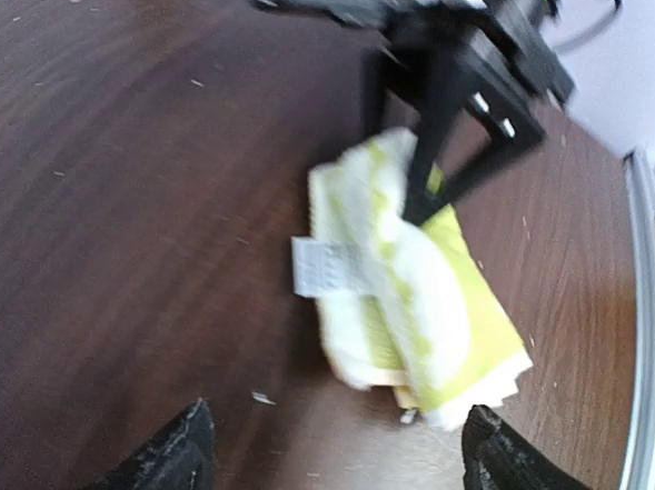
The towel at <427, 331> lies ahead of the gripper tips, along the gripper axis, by 5.0 centimeters.
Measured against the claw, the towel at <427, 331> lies right.
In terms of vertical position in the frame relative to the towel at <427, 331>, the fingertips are further down.
